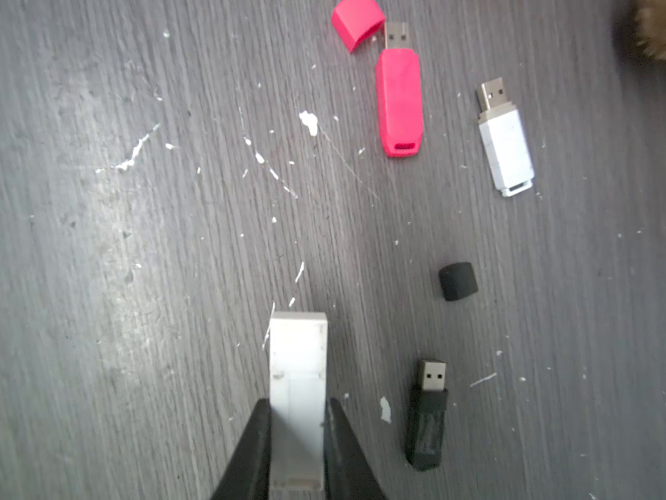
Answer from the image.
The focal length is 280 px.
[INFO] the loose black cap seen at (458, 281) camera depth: 14.5cm
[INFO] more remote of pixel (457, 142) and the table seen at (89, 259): pixel (457, 142)
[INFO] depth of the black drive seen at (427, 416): 14.0cm
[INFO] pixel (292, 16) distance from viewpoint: 12.8cm
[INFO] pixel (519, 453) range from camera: 16.5cm
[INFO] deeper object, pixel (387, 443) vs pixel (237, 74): pixel (387, 443)
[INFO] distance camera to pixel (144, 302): 11.1cm
